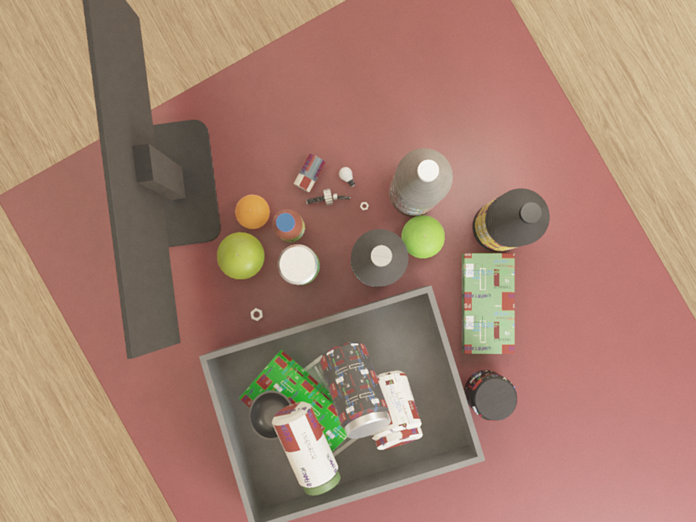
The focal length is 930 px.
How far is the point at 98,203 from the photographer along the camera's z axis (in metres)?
1.650

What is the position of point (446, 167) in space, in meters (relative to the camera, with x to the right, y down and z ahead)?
(0.150, -0.142, 1.403)

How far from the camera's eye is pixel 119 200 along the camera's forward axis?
125.7 cm

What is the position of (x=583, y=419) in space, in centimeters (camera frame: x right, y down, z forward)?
(41.8, 28.0, 163.8)

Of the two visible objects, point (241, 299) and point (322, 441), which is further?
point (241, 299)

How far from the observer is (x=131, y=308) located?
1.242 m

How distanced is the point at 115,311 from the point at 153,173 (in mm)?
368

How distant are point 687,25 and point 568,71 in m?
0.341

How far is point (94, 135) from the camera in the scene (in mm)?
2449

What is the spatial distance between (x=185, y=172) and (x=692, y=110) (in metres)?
1.466

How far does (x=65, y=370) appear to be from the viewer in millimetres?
2431

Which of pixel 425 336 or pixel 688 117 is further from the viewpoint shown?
pixel 688 117

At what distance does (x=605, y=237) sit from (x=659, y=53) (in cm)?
102.1

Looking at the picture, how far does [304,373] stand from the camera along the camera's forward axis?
1.549 metres

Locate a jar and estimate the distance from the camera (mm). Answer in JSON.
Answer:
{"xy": [307, 448], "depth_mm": 1475}

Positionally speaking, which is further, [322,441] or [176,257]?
[176,257]

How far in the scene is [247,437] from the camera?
1.635m

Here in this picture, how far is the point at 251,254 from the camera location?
157.7cm

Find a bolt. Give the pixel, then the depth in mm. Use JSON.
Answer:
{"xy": [323, 198], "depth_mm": 1631}
